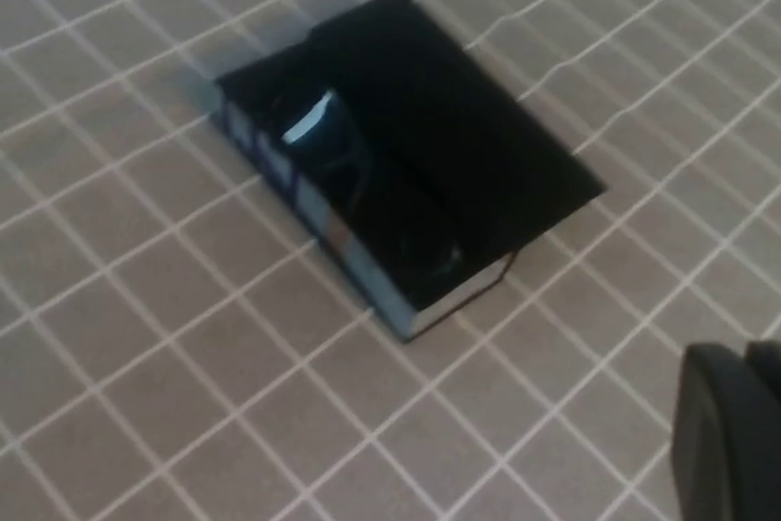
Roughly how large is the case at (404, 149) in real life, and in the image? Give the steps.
Actual size: about 16.5 cm
Edges: (306, 34), (508, 269)
Apparent size = sqrt((508 - 306)^2 + (269 - 34)^2) = 310 px
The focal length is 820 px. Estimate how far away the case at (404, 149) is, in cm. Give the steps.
Distance from the camera = focal length * actual size / apparent size = 820 * 16.5 / 310 = 43.6 cm
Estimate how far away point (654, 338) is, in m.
0.427
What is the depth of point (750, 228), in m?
0.476
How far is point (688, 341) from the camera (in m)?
0.431
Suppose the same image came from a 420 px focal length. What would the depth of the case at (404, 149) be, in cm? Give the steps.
Distance from the camera = focal length * actual size / apparent size = 420 * 16.5 / 310 = 22.4 cm
